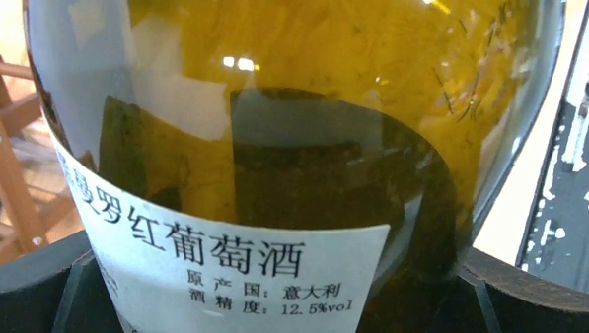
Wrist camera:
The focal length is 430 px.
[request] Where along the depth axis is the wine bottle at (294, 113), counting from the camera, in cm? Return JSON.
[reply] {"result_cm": 5.2}
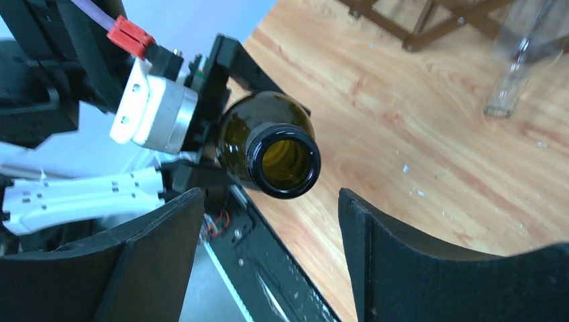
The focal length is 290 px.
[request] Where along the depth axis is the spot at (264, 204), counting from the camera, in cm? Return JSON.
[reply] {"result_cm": 53.5}
